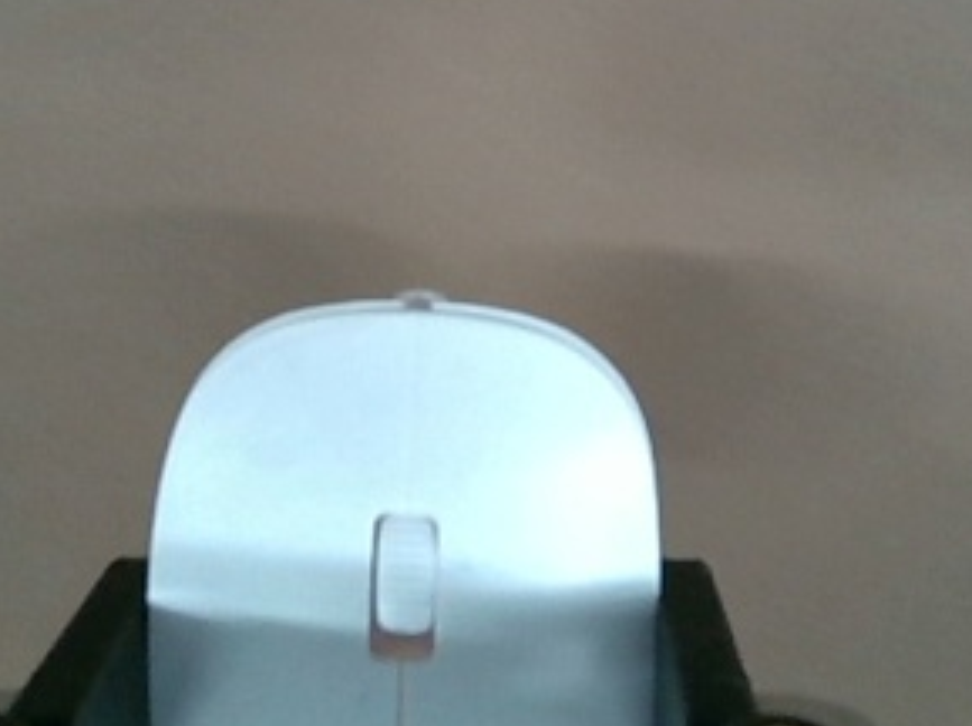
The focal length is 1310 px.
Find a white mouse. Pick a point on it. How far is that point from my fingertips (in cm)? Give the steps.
Where the fingertips would meet: pixel (406, 671), depth ≈ 16.4 cm
White mouse: pixel (405, 566), depth ≈ 13.6 cm
Ahead = object depth - fingertip depth = 13.6 - 16.4 = -2.8 cm
Right of the fingertips ≈ 0.2 cm
Down from the fingertips ≈ -2.2 cm
Total distance = sqrt(ahead^2 + right^2 + down^2) = sqrt((-2.8)^2 + 0.2^2 + (-2.2)^2) = 3.6 cm
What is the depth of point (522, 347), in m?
0.138
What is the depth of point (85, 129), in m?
0.198
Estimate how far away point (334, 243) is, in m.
0.199
